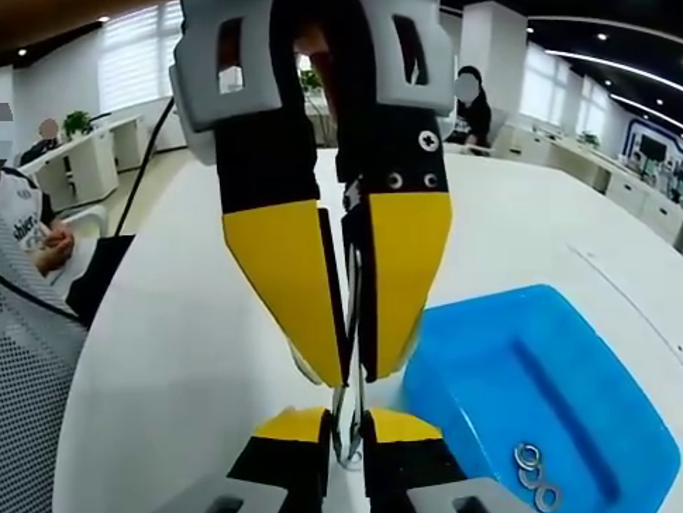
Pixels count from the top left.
(1) Can you see whether the point at (542, 372) or the point at (602, 240) is farther from the camera?
A) the point at (542, 372)
B) the point at (602, 240)
Solution: B
(2) Depth reading at the point at (114, 331)?
A) 56.1 centimeters
B) 18.1 centimeters
C) 31.9 centimeters
D) 10.3 centimeters
Solution: B
(3) The point at (494, 48) is how far from the camera?
A) 147.2 centimeters
B) 295.6 centimeters
C) 418.8 centimeters
D) 208.6 centimeters
Solution: B
(4) Estimate depth: the point at (487, 391).
A) 15.8 centimeters
B) 10.7 centimeters
C) 7.2 centimeters
Solution: A
(5) Range to the point at (131, 161)?
A) 947.2 centimeters
B) 313.9 centimeters
C) 655.5 centimeters
D) 453.6 centimeters
Solution: B
(6) If you measured straight from the point at (487, 391) to the point at (131, 161) with a ruler, what would you get?
A) 89.4 centimeters
B) 152.1 centimeters
C) 439.8 centimeters
D) 258.6 centimeters
Solution: C
(7) Work out how far the point at (238, 440) is from the camera's viewpoint.
A) 13.1 centimeters
B) 7.8 centimeters
C) 4.6 centimeters
Solution: A
(8) The point at (494, 48) from the point at (238, 440), distance?
A) 1544.8 centimeters
B) 463.8 centimeters
C) 846.4 centimeters
Solution: B
